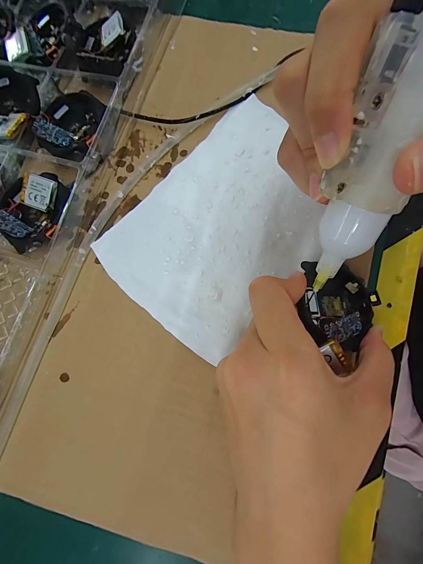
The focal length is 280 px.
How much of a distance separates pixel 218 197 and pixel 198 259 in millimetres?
47

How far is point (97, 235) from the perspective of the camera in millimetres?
192

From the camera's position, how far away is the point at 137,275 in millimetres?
187

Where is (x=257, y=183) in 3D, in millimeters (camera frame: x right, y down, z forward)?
(32, -69, 193)

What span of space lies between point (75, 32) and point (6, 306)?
214 mm

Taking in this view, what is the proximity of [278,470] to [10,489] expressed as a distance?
0.162 metres

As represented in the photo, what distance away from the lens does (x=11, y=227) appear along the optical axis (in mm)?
181

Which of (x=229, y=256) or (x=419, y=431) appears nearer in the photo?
(x=229, y=256)

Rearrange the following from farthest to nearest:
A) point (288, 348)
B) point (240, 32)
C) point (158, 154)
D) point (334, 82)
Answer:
point (240, 32) > point (158, 154) > point (288, 348) > point (334, 82)

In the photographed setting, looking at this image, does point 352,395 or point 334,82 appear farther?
point 352,395

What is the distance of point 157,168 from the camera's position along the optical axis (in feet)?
0.672

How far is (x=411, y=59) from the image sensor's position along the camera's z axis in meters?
0.083

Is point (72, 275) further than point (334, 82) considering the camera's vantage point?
Yes

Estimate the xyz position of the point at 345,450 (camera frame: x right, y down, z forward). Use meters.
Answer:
(0.056, 0.071, 0.115)

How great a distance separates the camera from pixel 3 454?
16.8 centimetres

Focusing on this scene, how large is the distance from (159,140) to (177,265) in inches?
4.00

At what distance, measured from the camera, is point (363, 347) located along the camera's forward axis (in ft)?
0.490

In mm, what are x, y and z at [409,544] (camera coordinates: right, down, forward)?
(554, 733, 769)

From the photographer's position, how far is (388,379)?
13.1cm

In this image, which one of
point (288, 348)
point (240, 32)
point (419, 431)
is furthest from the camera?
point (419, 431)

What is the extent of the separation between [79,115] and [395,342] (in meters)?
0.272

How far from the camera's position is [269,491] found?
0.391 feet
